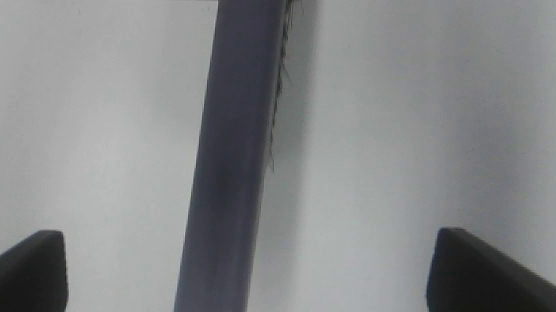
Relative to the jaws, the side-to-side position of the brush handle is 0.4 centimetres to the left.
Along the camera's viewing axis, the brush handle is 20.4 centimetres out.
